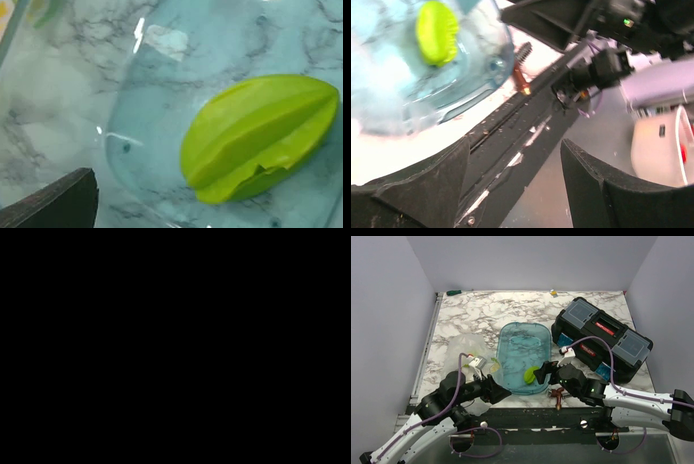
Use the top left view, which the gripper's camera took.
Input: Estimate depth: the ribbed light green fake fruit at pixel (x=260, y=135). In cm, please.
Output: around 23.7 cm
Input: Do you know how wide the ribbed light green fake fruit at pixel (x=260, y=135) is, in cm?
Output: around 5.8 cm
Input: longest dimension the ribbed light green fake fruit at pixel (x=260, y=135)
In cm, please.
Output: around 9.4 cm
